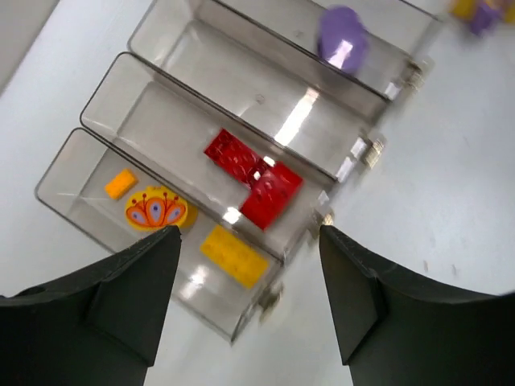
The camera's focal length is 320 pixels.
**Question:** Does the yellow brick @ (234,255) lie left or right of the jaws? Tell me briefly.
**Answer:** Confirmed: left.

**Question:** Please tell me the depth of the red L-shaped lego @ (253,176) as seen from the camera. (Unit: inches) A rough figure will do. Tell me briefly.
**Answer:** That's 12 inches.

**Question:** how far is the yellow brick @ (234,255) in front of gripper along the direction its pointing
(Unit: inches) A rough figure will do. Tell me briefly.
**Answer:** About 3 inches along the axis.

